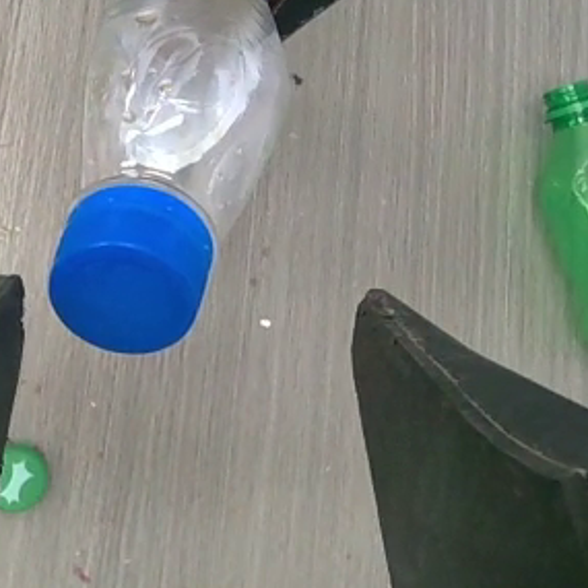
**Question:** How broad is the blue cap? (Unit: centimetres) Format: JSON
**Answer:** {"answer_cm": 2.8}

